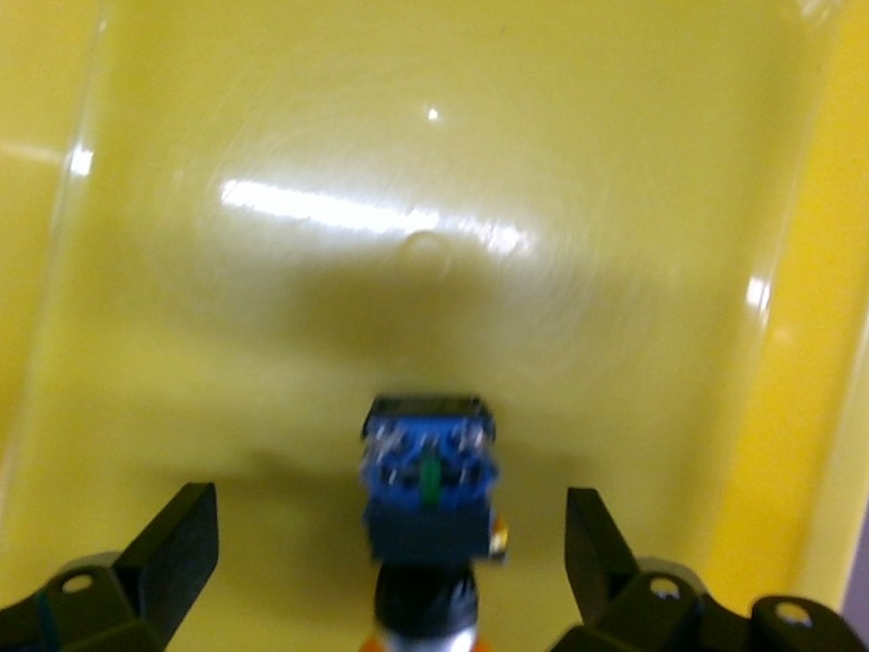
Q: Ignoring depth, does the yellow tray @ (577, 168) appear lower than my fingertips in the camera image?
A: No.
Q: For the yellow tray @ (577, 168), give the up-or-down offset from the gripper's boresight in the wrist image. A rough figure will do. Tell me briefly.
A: Moving 9 centimeters up aligns it.
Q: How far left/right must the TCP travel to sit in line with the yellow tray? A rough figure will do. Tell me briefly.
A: Estimate: 5 centimeters right.
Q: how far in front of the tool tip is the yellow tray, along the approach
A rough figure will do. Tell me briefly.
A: Something like 3 centimeters.
